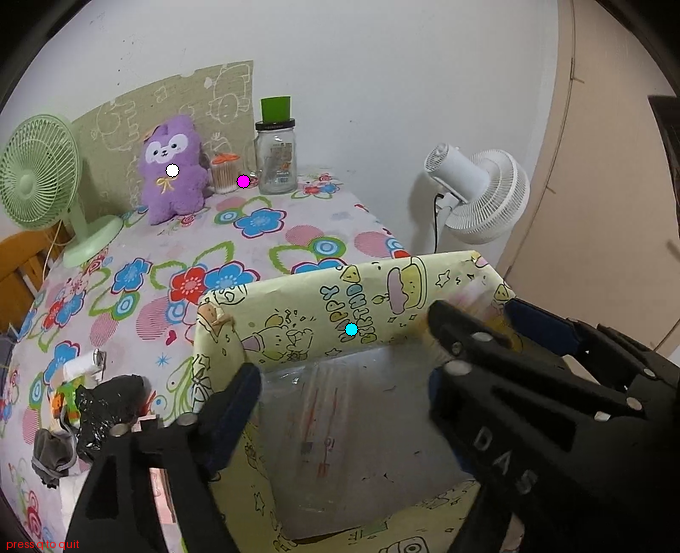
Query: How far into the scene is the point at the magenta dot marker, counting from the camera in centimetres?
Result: ~51.3 cm
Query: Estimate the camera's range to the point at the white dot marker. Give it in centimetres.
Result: ~35.6 cm
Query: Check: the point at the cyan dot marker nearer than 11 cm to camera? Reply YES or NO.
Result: NO
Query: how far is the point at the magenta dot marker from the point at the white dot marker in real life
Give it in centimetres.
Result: ~18.0 cm
